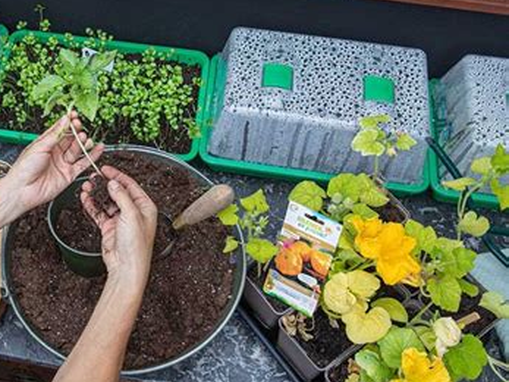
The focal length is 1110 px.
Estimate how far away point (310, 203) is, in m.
1.582
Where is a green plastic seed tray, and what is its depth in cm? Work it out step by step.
Position in the image: (273, 169)
Edge pixels: (203, 119), (420, 193)
Size in pixels = √((420 - 203)² + (193 - 119)²) = 229 px
True size ≈ 38.0 cm
Depth = focal length · true size / size in pixels = 1110 · 38.0 / 229 = 184.2 cm
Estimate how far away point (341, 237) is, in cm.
156.0
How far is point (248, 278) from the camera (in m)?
1.651
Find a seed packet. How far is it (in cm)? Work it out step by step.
Position in the image: (302, 257)
Edge pixels: (291, 306), (313, 210)
Size in pixels = √((313 - 291)² + (306 - 210)²) = 98 px
True size ≈ 13.8 cm
Depth = focal length · true size / size in pixels = 1110 · 13.8 / 98 = 156.3 cm
